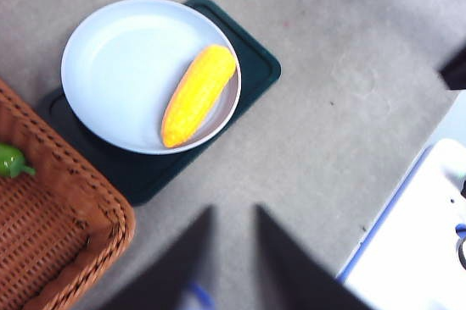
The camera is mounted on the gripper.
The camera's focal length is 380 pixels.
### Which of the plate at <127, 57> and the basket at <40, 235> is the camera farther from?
plate

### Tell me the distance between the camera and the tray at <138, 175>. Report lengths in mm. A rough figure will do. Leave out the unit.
421

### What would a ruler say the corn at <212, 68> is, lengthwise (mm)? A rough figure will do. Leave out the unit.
141

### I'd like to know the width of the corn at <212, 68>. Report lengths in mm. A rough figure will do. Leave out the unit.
47

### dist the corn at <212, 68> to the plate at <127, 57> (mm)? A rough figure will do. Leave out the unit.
111

